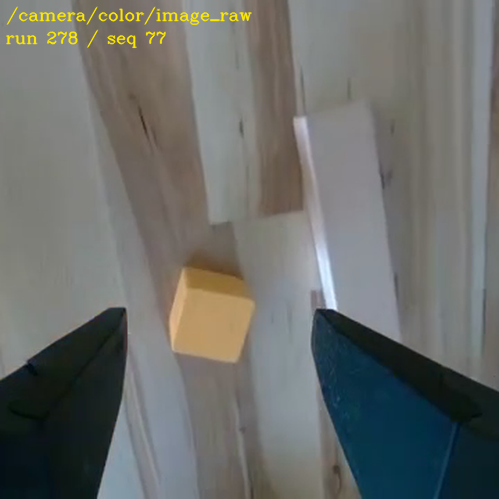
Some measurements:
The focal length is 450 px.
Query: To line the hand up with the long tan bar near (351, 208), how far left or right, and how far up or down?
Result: right by 6.4cm, up by 0.5cm
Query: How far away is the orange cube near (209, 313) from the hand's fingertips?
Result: 8.1cm
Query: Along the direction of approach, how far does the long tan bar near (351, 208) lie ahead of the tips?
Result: 10.1cm
